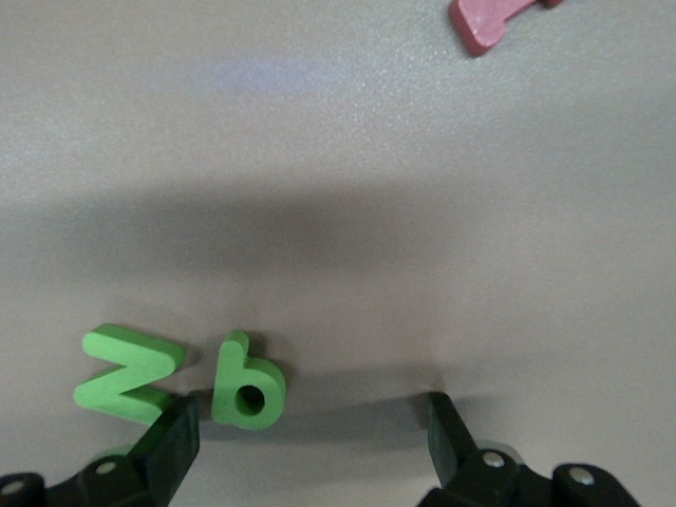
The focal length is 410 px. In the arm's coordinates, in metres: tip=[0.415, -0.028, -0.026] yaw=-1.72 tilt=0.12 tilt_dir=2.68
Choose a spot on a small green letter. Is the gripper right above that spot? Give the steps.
Small green letter: at (249, 386)
Where the gripper would land: (313, 403)
Error right in the picture: about -0.021 m
Error up in the picture: about 0.017 m
Picture right, in the arm's axes = (cos(yaw), sin(yaw)) = (cos(-1.72), sin(-1.72)) = (-0.149, -0.989)
Picture up, in the arm's axes = (-sin(yaw), cos(yaw)) = (0.989, -0.149)
Move = error right * picture right + error up * picture up = -0.021 * (-0.149, -0.989) + 0.017 * (0.989, -0.149) = (0.020, 0.018) m
Target = tip + move = (0.415, -0.028) + (0.020, 0.018) = (0.435, -0.010) m
Distance to move = sqrt(0.020^2 + 0.018^2) = 0.027 m
Lined up (within 0.02 m)? 0.027 >= 0.02, so no
